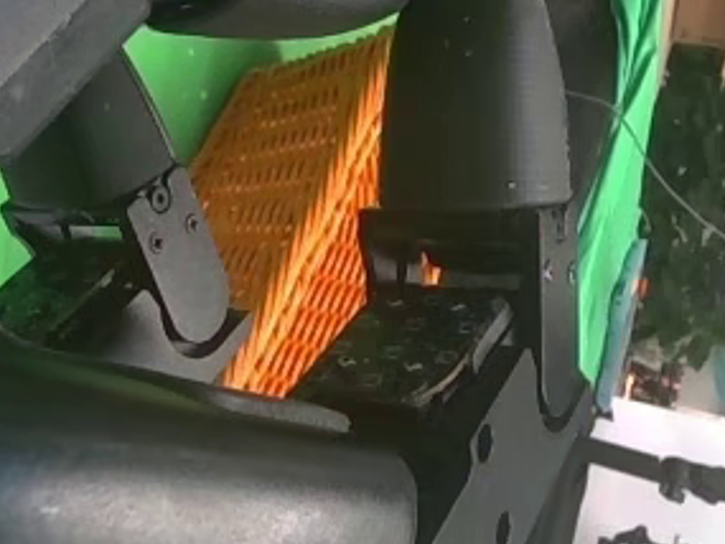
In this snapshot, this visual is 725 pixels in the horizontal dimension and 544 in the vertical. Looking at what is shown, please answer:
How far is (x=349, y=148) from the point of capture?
1.179 feet

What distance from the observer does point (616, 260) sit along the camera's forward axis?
153.8cm

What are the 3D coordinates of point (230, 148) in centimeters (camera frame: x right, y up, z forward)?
(-5.3, 5.0, 40.5)

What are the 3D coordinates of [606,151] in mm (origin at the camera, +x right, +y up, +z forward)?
(296, 147, 1179)

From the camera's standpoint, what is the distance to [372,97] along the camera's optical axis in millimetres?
374

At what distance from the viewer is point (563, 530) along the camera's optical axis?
1.340 meters

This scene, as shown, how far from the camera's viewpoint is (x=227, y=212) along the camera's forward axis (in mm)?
377

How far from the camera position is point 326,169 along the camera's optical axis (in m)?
0.356

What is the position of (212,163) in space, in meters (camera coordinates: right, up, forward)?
(-0.060, 0.044, 0.406)

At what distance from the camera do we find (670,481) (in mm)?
937

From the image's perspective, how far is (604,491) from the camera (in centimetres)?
190.8

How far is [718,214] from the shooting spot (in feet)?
13.708
